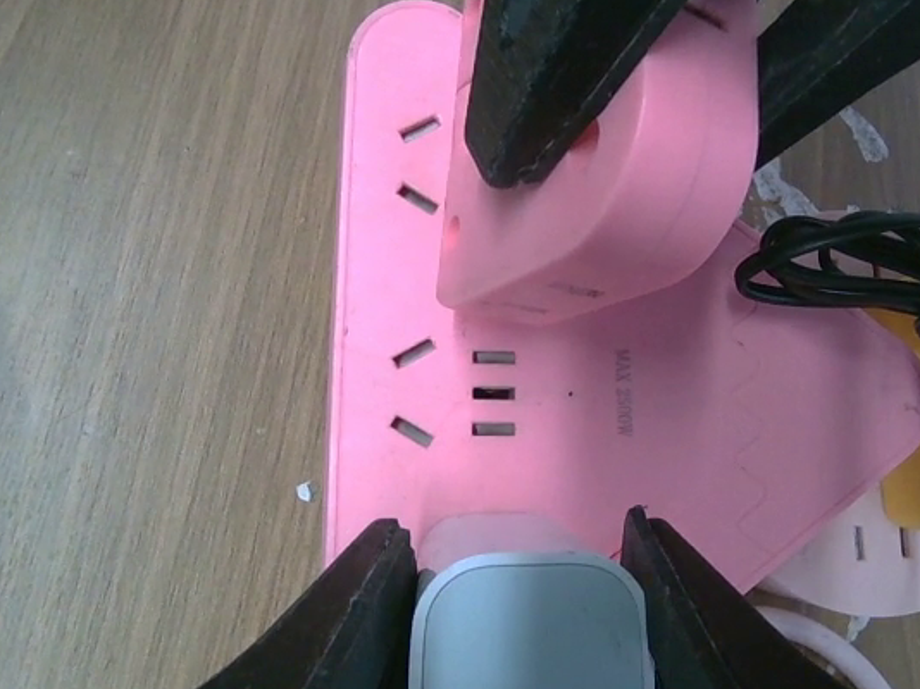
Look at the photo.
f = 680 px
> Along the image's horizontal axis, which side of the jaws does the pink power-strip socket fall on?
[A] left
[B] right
B
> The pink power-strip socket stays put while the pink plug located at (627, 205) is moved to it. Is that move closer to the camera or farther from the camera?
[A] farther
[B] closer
A
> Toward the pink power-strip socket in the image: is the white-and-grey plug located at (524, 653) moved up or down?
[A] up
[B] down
A
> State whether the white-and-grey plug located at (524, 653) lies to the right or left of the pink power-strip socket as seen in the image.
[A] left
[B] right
A
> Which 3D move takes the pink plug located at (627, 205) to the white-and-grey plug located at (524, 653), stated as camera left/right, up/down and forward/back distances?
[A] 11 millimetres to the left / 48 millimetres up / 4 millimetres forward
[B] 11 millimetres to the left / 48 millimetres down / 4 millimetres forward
B
